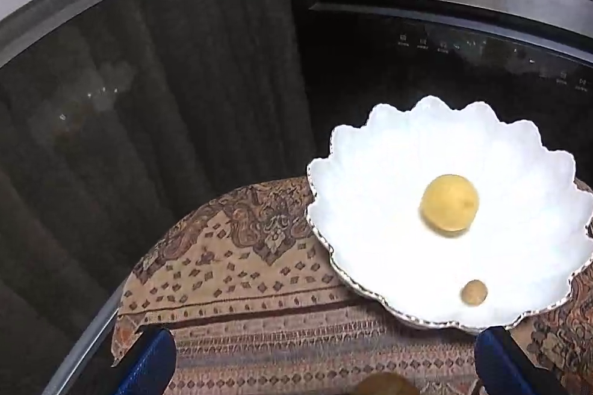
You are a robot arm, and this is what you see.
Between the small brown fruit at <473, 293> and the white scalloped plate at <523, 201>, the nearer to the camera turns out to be the small brown fruit.
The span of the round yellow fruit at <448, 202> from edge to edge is 0.055m.
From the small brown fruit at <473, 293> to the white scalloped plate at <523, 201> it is 0.140m.
